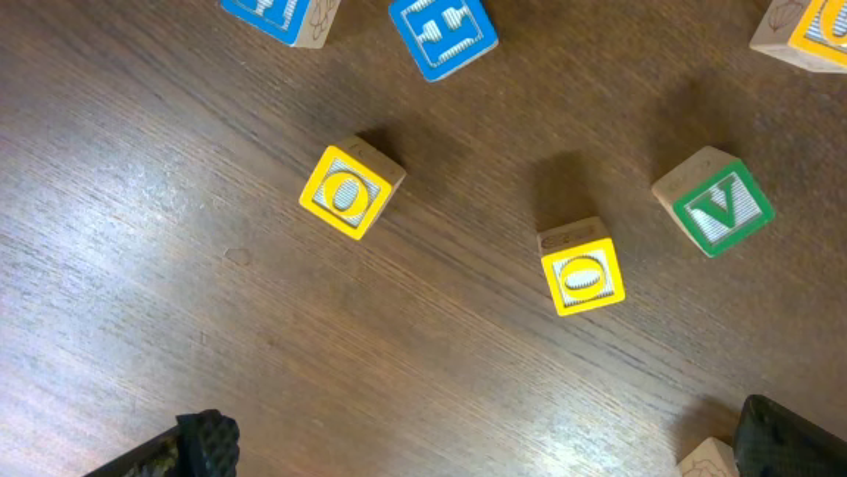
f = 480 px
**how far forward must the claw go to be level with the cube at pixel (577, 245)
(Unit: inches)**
That'd be 4.5 in.

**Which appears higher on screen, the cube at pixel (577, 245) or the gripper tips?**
The cube at pixel (577, 245) is higher in the photo.

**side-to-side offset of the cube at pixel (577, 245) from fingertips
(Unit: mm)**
Roughly 45 mm to the right.

